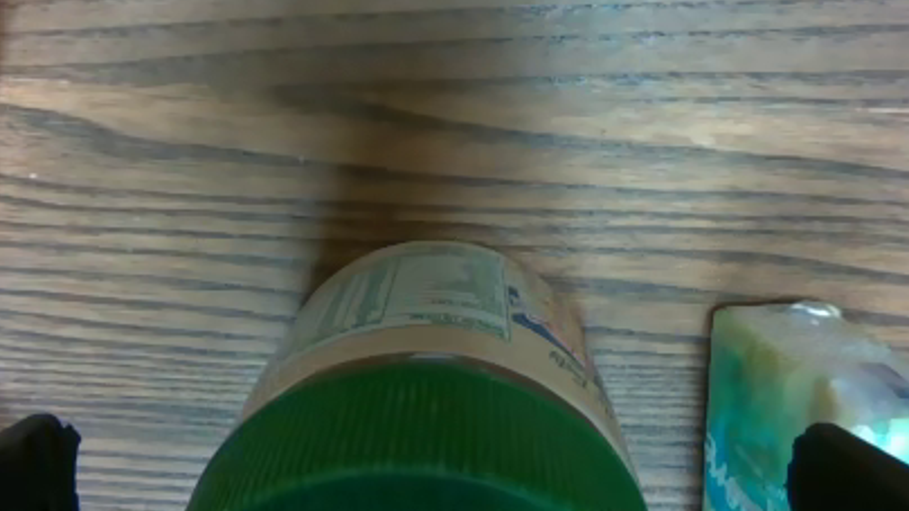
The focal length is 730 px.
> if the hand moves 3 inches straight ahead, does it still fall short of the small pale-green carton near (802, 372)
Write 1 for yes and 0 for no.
0
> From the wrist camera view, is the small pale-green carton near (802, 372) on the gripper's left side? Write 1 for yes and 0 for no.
0
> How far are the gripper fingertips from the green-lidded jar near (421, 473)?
0.7 inches
